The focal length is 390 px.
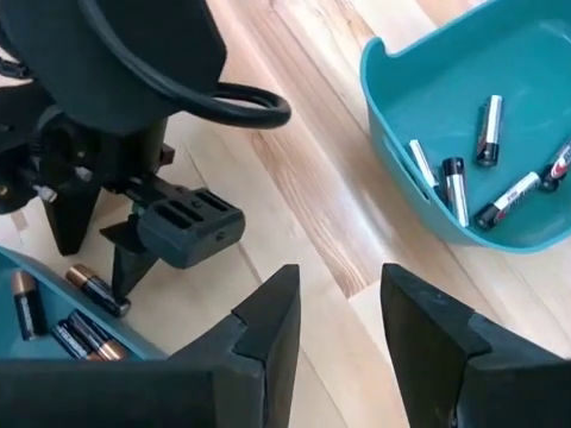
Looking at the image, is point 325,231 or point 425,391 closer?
point 425,391

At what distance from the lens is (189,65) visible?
0.133m

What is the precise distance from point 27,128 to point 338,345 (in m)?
0.212

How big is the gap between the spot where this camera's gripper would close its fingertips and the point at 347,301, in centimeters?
16.0

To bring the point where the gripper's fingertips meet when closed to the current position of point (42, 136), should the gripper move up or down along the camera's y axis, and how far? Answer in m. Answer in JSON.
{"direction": "up", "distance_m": 0.053}

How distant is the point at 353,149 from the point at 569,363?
0.253m

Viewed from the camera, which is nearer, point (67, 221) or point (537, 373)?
point (537, 373)

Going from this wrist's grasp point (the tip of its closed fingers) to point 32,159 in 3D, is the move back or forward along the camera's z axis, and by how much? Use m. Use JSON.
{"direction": "forward", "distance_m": 0.067}

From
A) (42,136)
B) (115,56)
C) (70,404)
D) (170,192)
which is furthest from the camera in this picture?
(170,192)

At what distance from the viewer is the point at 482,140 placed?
264mm

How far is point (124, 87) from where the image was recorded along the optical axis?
0.429ft

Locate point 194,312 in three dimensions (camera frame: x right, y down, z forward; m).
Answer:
(-0.063, 0.069, 0.272)

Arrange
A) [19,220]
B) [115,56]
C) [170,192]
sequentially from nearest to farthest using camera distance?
[115,56] → [170,192] → [19,220]

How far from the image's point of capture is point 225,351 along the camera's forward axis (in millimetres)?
61

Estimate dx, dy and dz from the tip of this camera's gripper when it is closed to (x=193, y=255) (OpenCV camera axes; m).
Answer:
(-0.062, 0.001, 0.087)

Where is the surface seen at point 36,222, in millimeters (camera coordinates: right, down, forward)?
(-192, 7, 303)

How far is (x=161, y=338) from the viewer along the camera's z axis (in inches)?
10.64

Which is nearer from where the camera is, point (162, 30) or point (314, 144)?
point (162, 30)

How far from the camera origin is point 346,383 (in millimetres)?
249

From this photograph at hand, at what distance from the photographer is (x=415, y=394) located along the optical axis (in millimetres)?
81

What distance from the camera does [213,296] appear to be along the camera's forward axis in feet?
0.894

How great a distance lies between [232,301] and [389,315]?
188mm

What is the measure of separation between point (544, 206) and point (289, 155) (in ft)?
0.597

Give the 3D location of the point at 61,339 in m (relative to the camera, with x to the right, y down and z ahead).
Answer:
(-0.156, 0.088, 0.273)

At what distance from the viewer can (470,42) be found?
267mm

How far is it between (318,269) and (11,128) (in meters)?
0.188

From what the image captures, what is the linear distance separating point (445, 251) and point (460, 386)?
0.704ft
